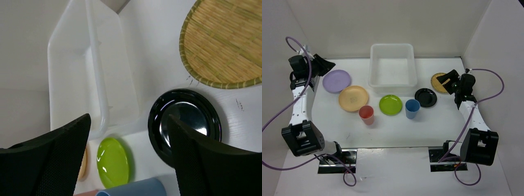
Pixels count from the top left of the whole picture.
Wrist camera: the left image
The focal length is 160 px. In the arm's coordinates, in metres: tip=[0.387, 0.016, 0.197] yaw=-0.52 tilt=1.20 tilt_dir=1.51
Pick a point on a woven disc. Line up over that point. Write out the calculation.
Woven disc: at (225, 45)
Spot straight below the gripper: (208, 117)
Error right in the picture ≈ 0.030 m
Error up in the picture ≈ 0.114 m
Picture right, in the arm's axes = (cos(yaw), sin(yaw)) = (cos(-0.52), sin(-0.52)) = (0.868, -0.497)
Picture up, in the arm's axes = (-sin(yaw), cos(yaw)) = (0.497, 0.868)
Move = error right × picture right + error up × picture up = 0.030 × (0.868, -0.497) + 0.114 × (0.497, 0.868) = (0.083, 0.084) m
New position = tip + move = (0.387, 0.016) + (0.083, 0.084) = (0.470, 0.100) m
Distance to move = √(0.083² + 0.084²) = 0.118 m
Lined up before the move (within 0.02 m)? 0.118 ≥ 0.02, so no
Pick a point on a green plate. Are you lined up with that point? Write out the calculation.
Green plate: at (112, 161)
Spot straight below the gripper: (208, 117)
Error right in the picture ≈ -0.278 m
Error up in the picture ≈ -0.127 m
Picture right, in the arm's axes = (cos(yaw), sin(yaw)) = (cos(-0.52), sin(-0.52)) = (0.868, -0.497)
Picture up, in the arm's axes = (-sin(yaw), cos(yaw)) = (0.497, 0.868)
Move = error right × picture right + error up × picture up = -0.278 × (0.868, -0.497) + (-0.127) × (0.497, 0.868) = (-0.304, 0.028) m
New position = tip + move = (0.387, 0.016) + (-0.304, 0.028) = (0.083, 0.044) m
Distance to move = √((-0.304)² + 0.028²) = 0.305 m
Lined up (within 0.02 m)? 0.305 ≥ 0.02, so no
